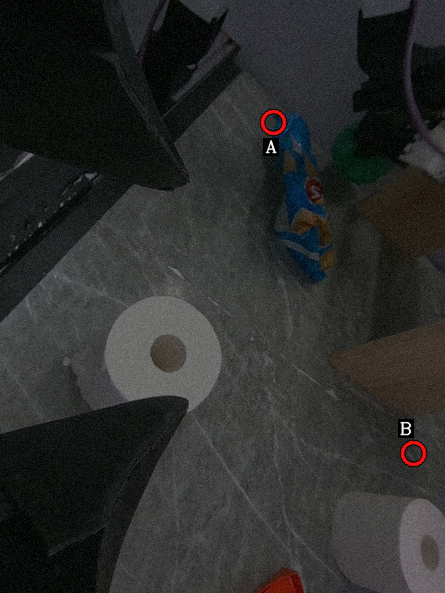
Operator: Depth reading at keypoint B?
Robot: 61.6 cm.
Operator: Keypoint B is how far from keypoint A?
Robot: 66.8 cm.
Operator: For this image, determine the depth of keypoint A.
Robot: 72.7 cm.
